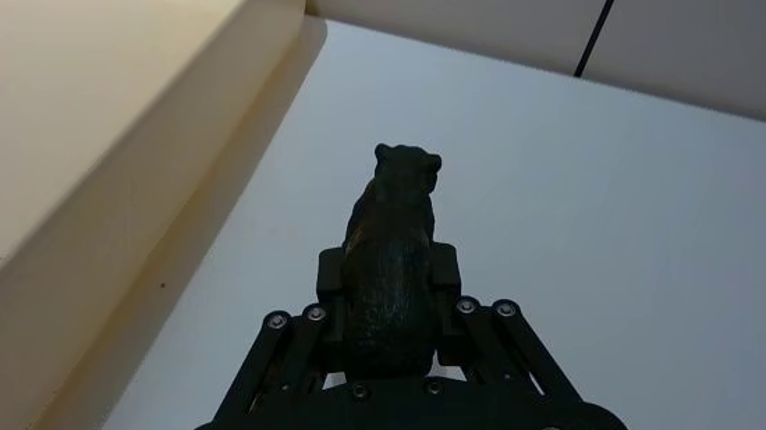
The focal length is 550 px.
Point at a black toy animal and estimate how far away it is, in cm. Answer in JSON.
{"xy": [390, 340], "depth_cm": 14.0}
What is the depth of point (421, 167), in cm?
18.2
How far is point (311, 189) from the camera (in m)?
0.265
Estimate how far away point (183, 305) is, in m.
0.210
